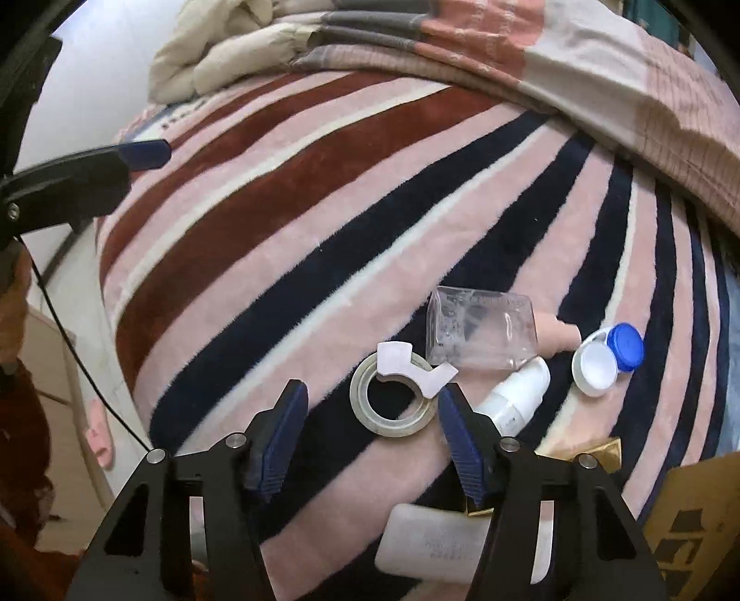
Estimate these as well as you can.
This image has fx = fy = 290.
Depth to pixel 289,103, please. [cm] Somewhere near 28.8 cm.
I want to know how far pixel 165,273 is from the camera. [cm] Estimated at 17.8 cm.
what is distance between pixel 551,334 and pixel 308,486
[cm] About 14.2 cm, straight-line.
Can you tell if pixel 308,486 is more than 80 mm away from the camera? Yes
